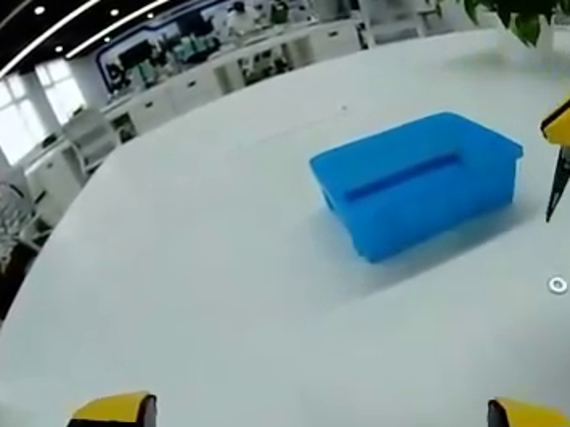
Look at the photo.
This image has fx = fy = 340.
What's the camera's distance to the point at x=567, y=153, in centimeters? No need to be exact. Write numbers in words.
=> fourteen centimetres
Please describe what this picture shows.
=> The picture shows a blue plastic container and a small metal ring on a white tabletop, with yellow-and-black gripper parts at the edges and an office-like room in the background.
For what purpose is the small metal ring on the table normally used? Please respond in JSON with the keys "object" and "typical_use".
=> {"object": "washer", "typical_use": "spreading the load of a bolt, screw or nut"}
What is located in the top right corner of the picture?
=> A green leafy plant
